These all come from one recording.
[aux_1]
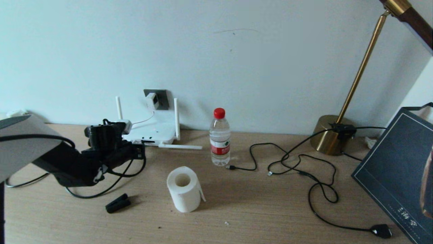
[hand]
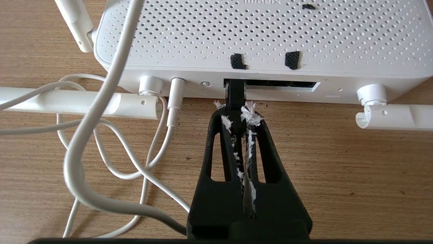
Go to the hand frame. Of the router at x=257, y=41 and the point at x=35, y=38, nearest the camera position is the router at x=257, y=41.
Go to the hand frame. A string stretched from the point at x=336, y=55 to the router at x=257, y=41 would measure 0.046 m.
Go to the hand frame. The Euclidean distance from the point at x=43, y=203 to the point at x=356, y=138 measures 0.211 m.
